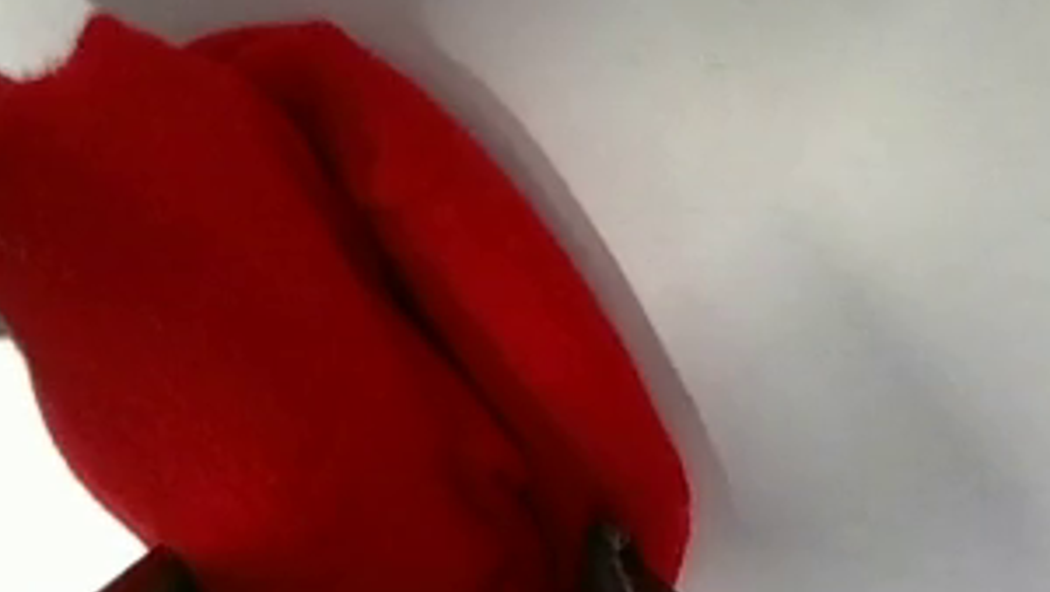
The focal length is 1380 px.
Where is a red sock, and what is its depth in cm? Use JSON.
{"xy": [323, 359], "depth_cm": 12.4}
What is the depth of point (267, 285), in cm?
12.2
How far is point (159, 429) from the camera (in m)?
0.12
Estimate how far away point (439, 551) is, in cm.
13.1
